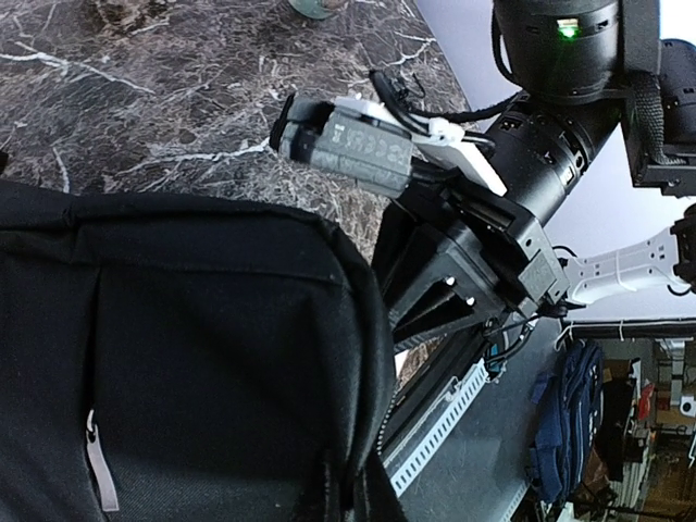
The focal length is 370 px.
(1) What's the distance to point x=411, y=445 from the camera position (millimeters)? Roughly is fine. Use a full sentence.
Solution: In this image, the depth of point x=411, y=445 is roughly 444 millimeters.
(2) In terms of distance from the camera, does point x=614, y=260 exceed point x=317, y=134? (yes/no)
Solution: Yes.
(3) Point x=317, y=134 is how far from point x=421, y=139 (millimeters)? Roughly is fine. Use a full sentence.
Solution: The real-world distance between point x=421, y=139 and point x=317, y=134 is approximately 39 millimeters.
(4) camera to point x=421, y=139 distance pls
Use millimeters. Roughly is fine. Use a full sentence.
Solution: In camera coordinates, point x=421, y=139 has a depth of 130 millimeters.
